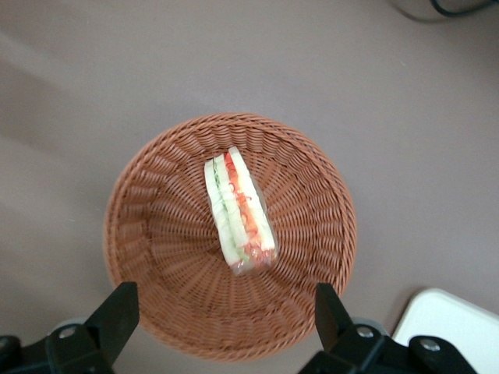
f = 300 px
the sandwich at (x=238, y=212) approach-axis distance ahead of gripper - 13.2 centimetres
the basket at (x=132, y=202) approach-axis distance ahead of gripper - 20.0 centimetres
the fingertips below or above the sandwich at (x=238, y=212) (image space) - Below
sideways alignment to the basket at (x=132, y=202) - Left 12.9 centimetres
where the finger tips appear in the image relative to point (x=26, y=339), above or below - Above
